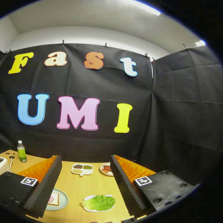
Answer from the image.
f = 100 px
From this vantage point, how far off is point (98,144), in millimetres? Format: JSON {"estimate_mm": 838}
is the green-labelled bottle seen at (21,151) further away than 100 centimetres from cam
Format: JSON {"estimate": false}
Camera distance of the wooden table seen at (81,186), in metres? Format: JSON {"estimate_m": 0.397}
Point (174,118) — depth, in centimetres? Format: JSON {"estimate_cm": 85.2}
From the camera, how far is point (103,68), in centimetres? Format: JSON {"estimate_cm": 93.7}
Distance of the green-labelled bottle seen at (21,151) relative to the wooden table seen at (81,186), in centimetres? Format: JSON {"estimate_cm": 51.7}
